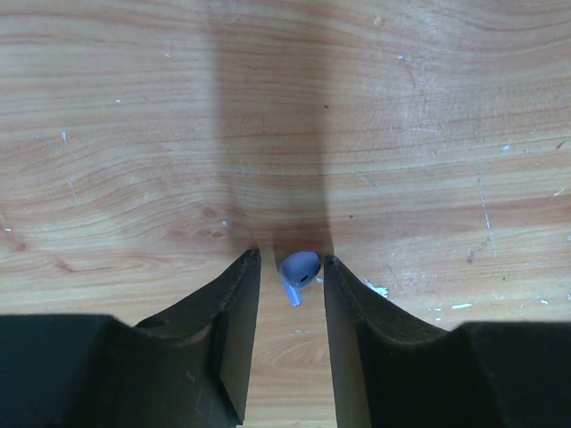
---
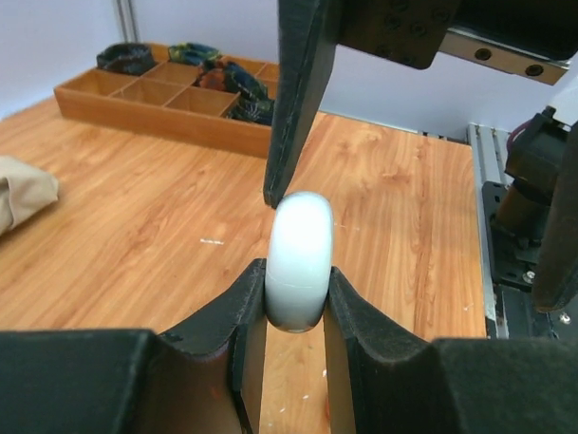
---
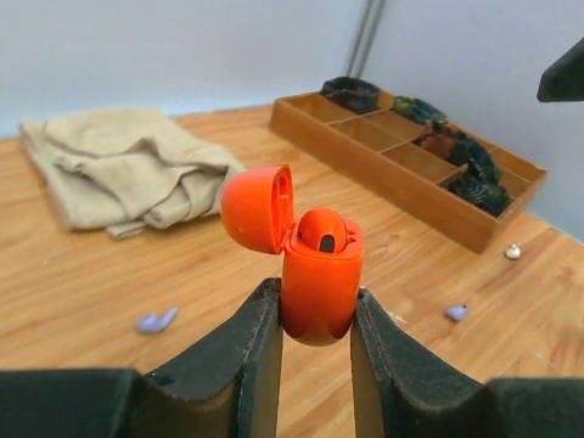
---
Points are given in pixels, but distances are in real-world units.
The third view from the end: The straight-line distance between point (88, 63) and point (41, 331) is 9.8 cm.
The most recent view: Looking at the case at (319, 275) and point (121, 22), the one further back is point (121, 22).
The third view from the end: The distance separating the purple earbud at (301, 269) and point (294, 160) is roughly 4.9 cm.
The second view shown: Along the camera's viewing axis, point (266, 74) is 70.9 cm out.
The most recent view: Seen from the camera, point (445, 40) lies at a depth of 80.8 cm.
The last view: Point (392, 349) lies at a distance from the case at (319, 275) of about 2.8 cm.
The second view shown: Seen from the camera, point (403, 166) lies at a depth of 56.2 cm.
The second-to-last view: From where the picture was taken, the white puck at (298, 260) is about 11.0 cm away.
